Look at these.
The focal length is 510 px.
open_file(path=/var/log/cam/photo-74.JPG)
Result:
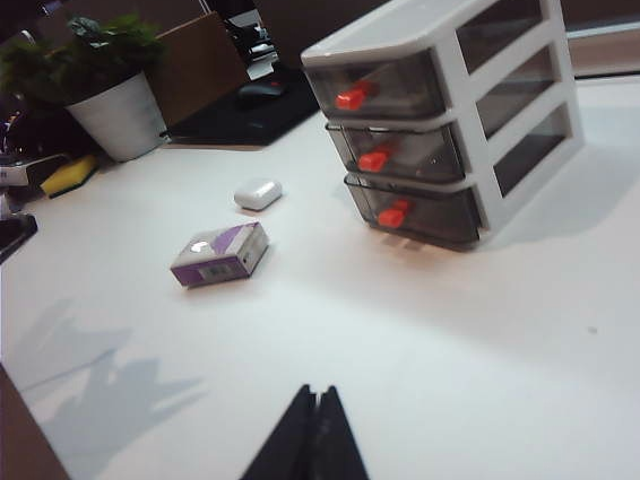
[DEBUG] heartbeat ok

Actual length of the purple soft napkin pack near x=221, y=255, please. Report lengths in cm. ~9.1 cm.
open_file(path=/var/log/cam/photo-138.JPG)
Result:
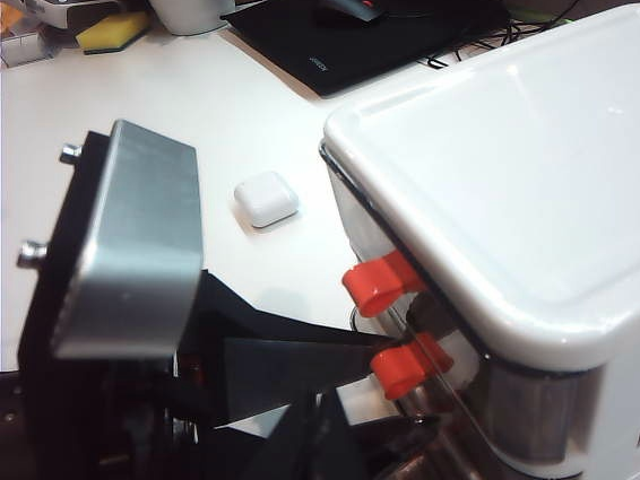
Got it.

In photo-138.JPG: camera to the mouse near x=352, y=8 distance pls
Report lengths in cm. ~68.6 cm.
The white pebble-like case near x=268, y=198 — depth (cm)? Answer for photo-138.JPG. ~40.9 cm.
